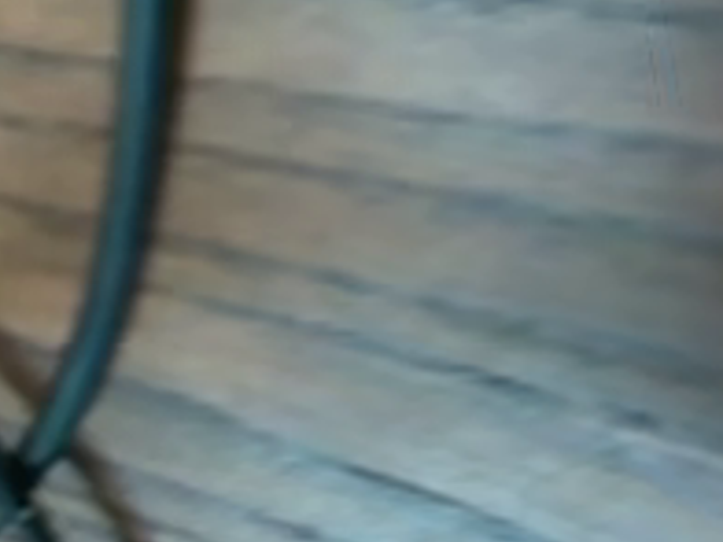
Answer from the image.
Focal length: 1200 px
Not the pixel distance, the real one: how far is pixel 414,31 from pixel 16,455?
5.6 centimetres.

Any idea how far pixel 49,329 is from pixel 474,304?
3.9 centimetres.

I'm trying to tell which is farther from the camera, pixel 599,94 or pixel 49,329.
Pixel 49,329.

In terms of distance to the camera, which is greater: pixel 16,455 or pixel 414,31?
Pixel 16,455.

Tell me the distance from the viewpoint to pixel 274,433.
10.5 centimetres.

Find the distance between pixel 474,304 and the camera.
9.6 centimetres.

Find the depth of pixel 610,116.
8.8 centimetres.

